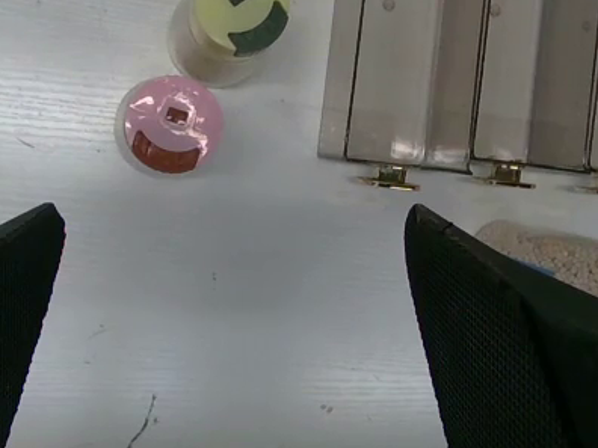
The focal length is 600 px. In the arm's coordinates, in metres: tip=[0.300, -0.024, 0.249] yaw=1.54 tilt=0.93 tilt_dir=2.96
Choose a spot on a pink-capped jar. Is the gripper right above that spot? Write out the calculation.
Pink-capped jar: pixel (168, 118)
Going straight down, the gripper lands at: (171, 184)
Offset right in the image ≈ -0.009 m
Offset up in the image ≈ 0.034 m
Image right, in the arm's axes = (cos(yaw), sin(yaw)) = (cos(1.54), sin(1.54)) = (0.031, 1.000)
Image up, in the arm's axes = (-sin(yaw), cos(yaw)) = (-1.000, 0.031)
Move = offset right * image right + offset up * image up = -0.009 * (0.031, 1.000) + 0.034 * (-1.000, 0.031) = (-0.034, -0.008) m
New position = tip + move = (0.300, -0.024) + (-0.034, -0.008) = (0.266, -0.032) m
Length of the move = sqrt((-0.034)^2 + (-0.008)^2) = 0.035 m
Lined up (within 0.02 m)? 0.035 >= 0.02, so no
